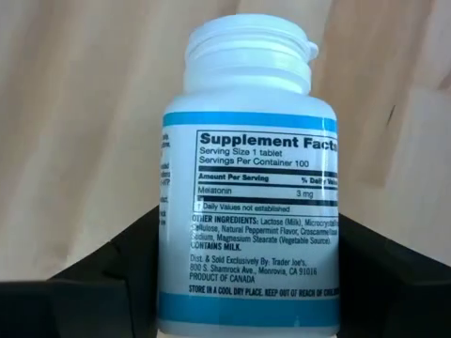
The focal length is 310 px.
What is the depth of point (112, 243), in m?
0.074
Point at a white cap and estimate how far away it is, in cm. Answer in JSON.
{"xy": [257, 41], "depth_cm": 7.6}
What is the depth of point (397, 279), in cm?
6.1
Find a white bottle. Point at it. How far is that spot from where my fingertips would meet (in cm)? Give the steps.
Where the fingertips would meet: at (246, 221), depth ~ 10.9 cm
White bottle: at (249, 230), depth ~ 6.8 cm
Ahead = object depth - fingertip depth = 6.8 - 10.9 = -4.1 cm
Right of the fingertips ~ -0.3 cm
Down from the fingertips ~ -0.5 cm
Distance = sqrt(ahead**2 + right**2 + down**2) = sqrt((-4.1)**2 + (-0.3)**2 + (-0.5)**2) = 4.1 cm
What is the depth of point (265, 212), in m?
0.068
